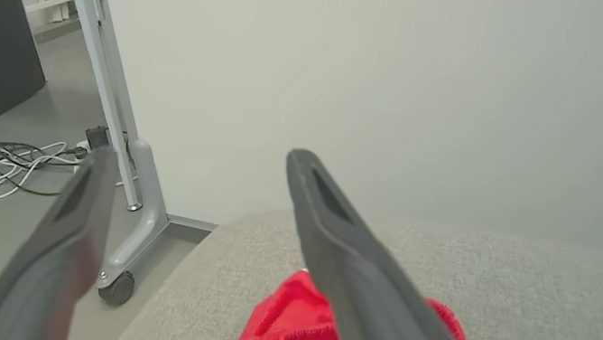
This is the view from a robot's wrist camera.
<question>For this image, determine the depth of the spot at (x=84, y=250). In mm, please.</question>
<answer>Close to 75 mm.</answer>
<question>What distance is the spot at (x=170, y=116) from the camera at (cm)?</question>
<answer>Somewhere near 75.3 cm.</answer>
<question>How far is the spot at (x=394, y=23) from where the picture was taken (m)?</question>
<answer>Roughly 0.561 m.</answer>
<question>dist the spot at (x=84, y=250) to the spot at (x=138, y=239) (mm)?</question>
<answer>Close to 808 mm.</answer>
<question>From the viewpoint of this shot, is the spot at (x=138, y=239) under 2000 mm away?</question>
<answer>Yes</answer>
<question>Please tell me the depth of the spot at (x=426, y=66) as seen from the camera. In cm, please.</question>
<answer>Depth: 57.7 cm.</answer>
